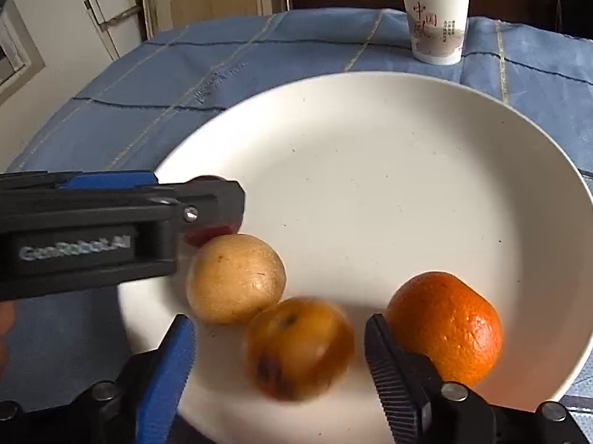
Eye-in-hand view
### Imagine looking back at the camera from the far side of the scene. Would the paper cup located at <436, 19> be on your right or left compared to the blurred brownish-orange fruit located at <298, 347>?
left

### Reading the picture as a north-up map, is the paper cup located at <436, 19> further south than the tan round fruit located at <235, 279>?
no

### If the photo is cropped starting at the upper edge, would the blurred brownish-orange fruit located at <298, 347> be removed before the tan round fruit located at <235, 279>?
no

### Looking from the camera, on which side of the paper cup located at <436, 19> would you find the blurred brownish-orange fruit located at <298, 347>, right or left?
left

